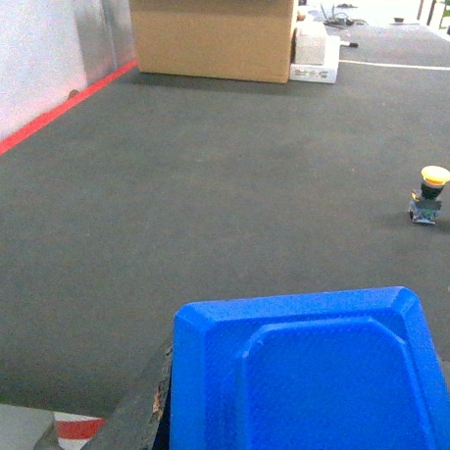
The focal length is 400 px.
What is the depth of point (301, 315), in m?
0.071
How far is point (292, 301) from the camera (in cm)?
7.3
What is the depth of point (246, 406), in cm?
6.4
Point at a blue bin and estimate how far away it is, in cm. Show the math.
Location: (324, 381)
Edge pixels: (173, 378), (443, 378)
Span in pixels = 443 − 173 = 270 px
Real span ≈ 4.8 cm
Depth = focal length × real span ÷ span in pixels = 400 × 4.8 ÷ 270 = 7.1 cm
